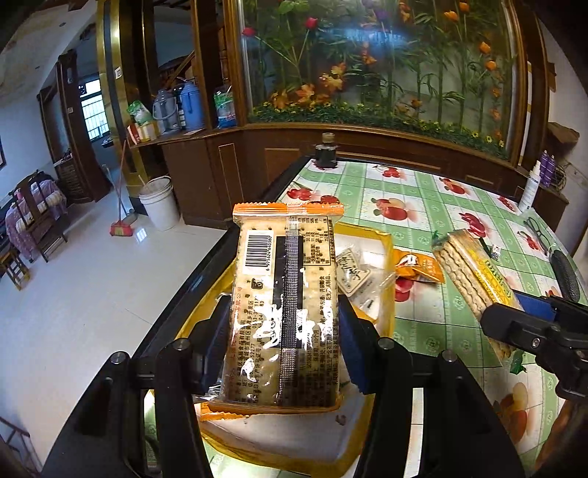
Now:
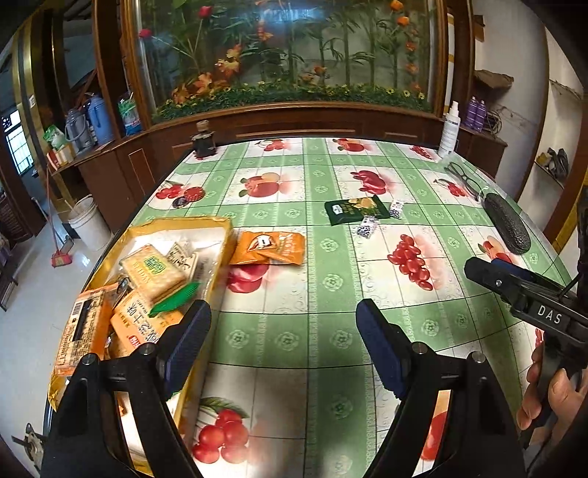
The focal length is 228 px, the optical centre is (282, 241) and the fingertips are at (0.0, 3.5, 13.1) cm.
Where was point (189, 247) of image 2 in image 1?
[360, 253]
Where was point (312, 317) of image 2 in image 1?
[448, 328]
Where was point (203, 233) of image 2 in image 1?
[368, 242]
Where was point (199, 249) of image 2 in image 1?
[367, 256]
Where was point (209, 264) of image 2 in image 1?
[378, 271]
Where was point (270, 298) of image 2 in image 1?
[417, 308]
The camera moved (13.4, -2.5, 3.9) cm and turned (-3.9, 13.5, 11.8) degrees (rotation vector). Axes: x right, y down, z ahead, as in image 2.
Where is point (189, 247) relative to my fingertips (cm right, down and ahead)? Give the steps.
In image 1: (360, 253)
Lens distortion: too large to triangulate
Depth by eye: about 25.3 cm
Right of the camera: about -11.0 cm
Down from the camera: about 0.7 cm
From the fingertips = (right, down, depth) - fingertips = (-11.0, 0.7, 25.3) - (0.0, 3.5, 13.1) = (-11.0, -2.8, 12.2) cm
Is that point where the fingertips would close? no
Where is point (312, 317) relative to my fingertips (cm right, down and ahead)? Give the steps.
In image 1: (448, 328)
Lens distortion: too large to triangulate
Depth by eye: about 21.9 cm
Right of the camera: about 3.0 cm
Down from the camera: about 7.7 cm
From the fingertips = (right, down, depth) - fingertips = (3.0, 7.7, 21.9) - (0.0, 3.5, 13.1) = (3.0, 4.2, 8.8) cm
Is that point where the fingertips would close? no
